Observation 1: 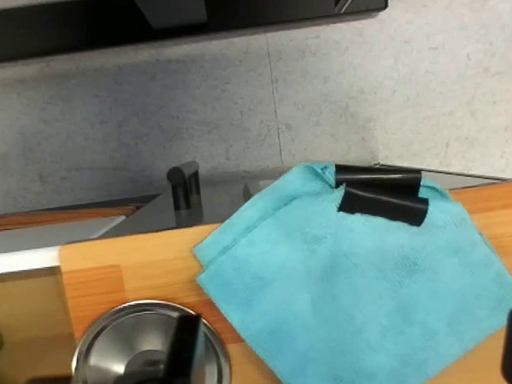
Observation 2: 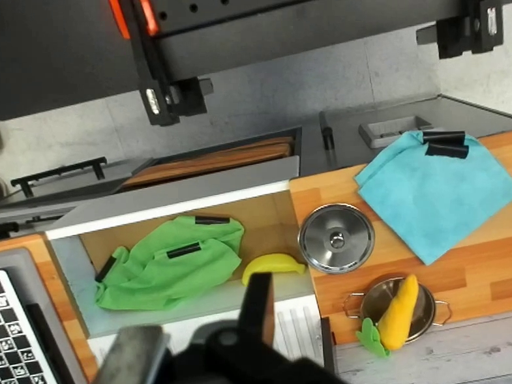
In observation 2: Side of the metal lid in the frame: right.
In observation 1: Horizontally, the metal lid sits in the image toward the left.
